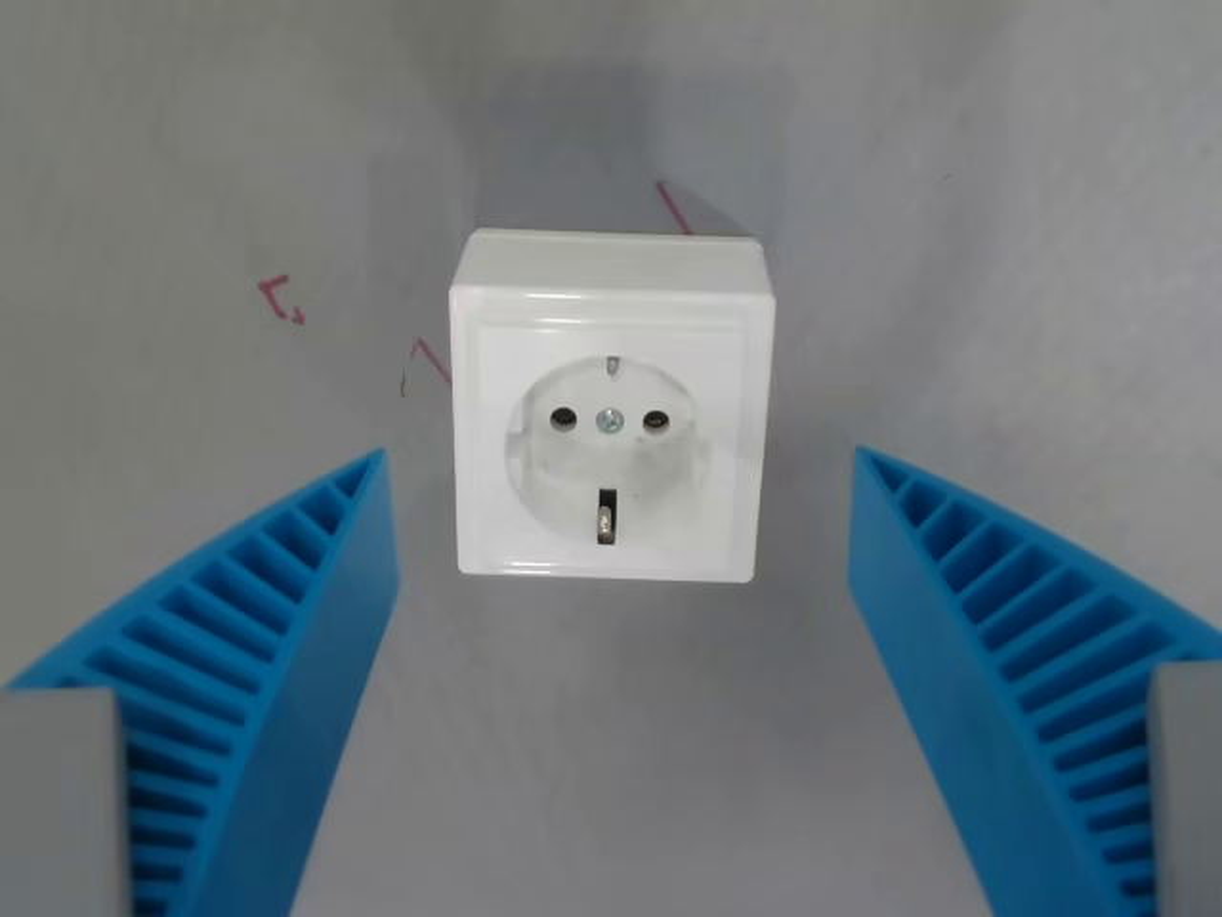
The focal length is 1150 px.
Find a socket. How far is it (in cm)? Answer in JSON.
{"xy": [613, 354], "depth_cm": 21.0}
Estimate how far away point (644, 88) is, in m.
0.24
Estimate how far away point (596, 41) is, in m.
0.24
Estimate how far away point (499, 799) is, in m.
0.32
